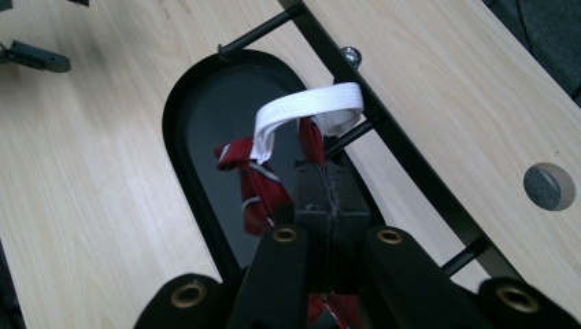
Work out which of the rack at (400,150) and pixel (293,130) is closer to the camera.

The rack at (400,150)

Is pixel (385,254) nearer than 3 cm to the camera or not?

No

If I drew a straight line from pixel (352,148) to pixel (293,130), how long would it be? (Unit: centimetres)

6.5 cm

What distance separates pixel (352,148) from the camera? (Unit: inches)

12.5 in

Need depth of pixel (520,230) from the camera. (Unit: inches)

11.3 in

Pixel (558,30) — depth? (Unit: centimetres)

117.1 cm

